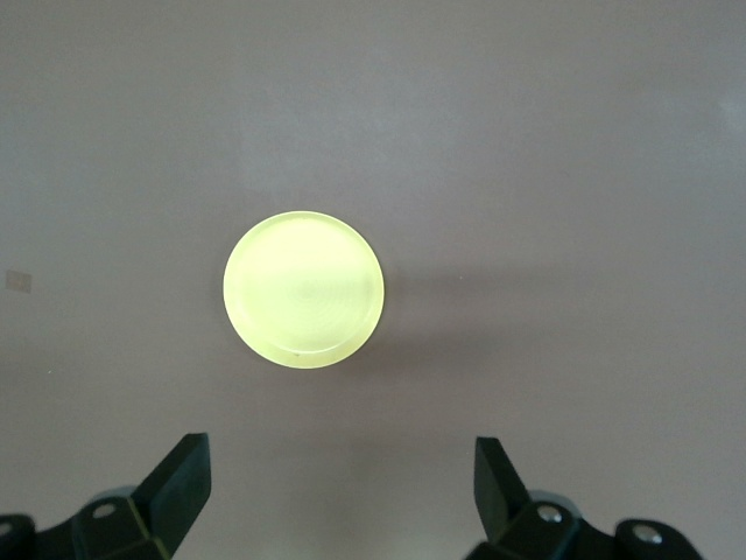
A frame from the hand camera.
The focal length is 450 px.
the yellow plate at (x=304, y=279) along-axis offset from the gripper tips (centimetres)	37.5
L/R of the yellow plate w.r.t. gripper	left
